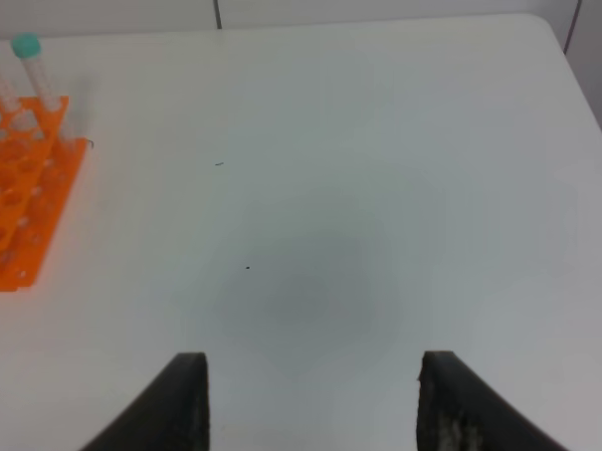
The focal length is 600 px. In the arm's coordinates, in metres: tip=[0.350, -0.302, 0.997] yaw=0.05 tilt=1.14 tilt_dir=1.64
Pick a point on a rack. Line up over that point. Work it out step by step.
Rack: pixel (9, 198)
Where the gripper would land: below the image
Offset right in the image ~ -0.208 m
Offset up in the image ~ 0.276 m
Image right, in the arm's axes = (cos(yaw), sin(yaw)) = (cos(0.05), sin(0.05)) = (0.999, 0.050)
Image up, in the arm's axes = (-sin(yaw), cos(yaw)) = (-0.050, 0.999)
Move = offset right * image right + offset up * image up = -0.208 * (0.999, 0.050) + 0.276 * (-0.050, 0.999) = (-0.222, 0.265) m
Goal = tip + move = (0.350, -0.302) + (-0.222, 0.265) = (0.128, -0.037) m
Length of the move = sqrt((-0.222)**2 + 0.265**2) = 0.346 m
Lined up already (within 0.02 m)? 0.346 >= 0.02, so no
